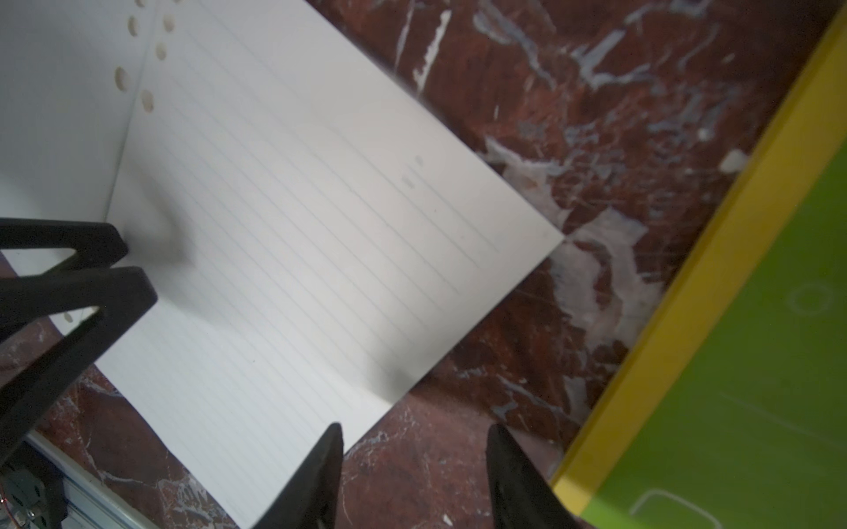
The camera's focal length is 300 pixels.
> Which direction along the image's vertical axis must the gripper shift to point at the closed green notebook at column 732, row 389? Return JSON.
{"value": "up"}
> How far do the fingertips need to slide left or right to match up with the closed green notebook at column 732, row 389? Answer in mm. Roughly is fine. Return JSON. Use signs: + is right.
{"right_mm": 79}
